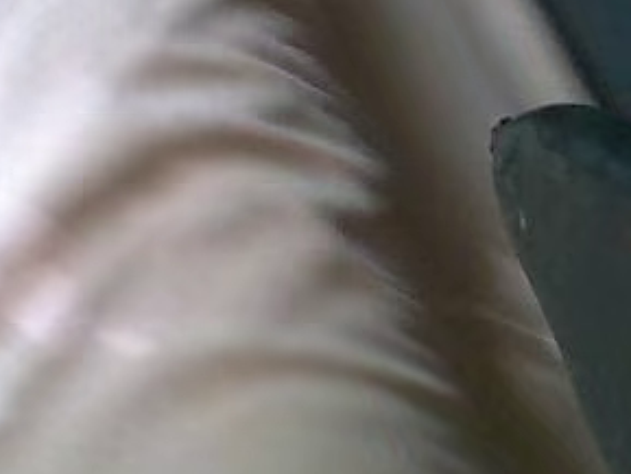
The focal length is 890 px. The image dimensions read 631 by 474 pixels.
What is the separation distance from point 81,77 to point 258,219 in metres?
0.09

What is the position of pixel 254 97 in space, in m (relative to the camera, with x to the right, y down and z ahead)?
(-0.021, -0.048, 0.299)

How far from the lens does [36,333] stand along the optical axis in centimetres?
24.9

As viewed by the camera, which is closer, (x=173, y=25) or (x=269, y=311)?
(x=269, y=311)

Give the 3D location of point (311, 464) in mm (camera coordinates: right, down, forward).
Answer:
(-2, 55, 227)

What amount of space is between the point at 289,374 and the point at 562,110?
154 millimetres

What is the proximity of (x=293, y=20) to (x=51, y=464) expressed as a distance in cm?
19.5

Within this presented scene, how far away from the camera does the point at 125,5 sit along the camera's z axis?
0.33 metres

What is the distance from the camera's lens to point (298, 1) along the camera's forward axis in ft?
1.18

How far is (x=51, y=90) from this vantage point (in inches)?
11.92

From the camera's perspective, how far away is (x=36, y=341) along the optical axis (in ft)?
0.81

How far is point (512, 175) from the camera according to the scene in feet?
0.34

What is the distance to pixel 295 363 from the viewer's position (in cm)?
24.2

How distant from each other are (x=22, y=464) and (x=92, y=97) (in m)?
0.13

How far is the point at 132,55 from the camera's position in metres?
0.31

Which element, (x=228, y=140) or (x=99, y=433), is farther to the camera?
(x=228, y=140)

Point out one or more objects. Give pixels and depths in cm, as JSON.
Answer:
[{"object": "pillow", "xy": [70, 129], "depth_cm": 28.9}]
